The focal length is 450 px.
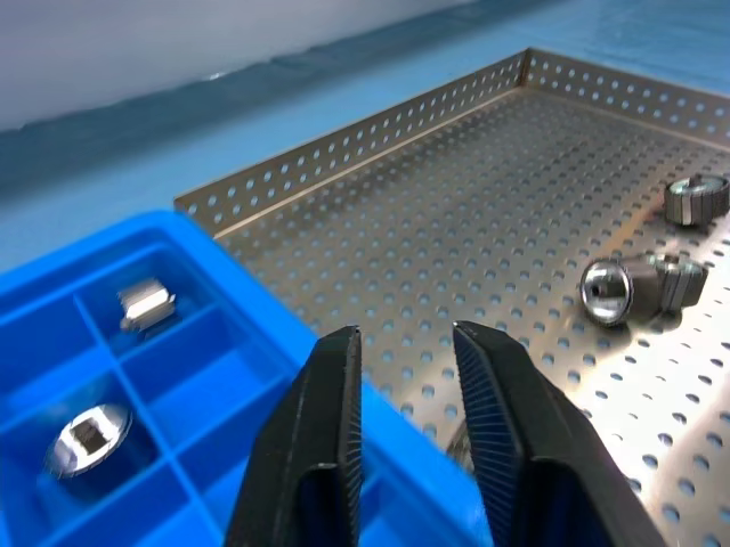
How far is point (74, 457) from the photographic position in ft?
0.56

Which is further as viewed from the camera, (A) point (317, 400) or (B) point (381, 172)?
(B) point (381, 172)

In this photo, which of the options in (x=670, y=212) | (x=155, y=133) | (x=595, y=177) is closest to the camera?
(x=670, y=212)

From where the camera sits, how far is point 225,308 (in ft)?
0.68

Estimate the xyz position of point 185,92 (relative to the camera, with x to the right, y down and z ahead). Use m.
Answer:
(-0.199, -0.204, 0.492)

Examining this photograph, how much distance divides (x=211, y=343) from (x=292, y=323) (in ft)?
0.19

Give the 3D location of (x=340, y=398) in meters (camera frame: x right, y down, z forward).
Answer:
(-0.004, 0.020, 0.074)

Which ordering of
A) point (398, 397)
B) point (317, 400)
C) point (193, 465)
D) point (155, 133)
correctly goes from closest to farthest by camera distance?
point (317, 400) → point (193, 465) → point (398, 397) → point (155, 133)

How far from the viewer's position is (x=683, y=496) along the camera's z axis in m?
0.18

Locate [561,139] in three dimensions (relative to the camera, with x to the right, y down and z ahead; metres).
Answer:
(0.174, -0.123, 0.398)

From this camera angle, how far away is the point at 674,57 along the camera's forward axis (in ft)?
1.78

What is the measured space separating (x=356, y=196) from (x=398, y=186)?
0.04m

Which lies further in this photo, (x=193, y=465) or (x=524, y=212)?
(x=524, y=212)

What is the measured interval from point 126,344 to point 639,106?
17.94 inches

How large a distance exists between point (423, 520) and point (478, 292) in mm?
152

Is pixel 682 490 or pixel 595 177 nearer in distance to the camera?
pixel 682 490

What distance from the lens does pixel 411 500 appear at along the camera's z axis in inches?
5.56

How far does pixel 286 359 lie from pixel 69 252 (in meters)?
0.12

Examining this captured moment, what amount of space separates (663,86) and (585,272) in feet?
0.83

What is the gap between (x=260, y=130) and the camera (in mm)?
425

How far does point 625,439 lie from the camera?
199 millimetres

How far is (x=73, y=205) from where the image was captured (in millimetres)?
330

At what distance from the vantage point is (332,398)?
74mm
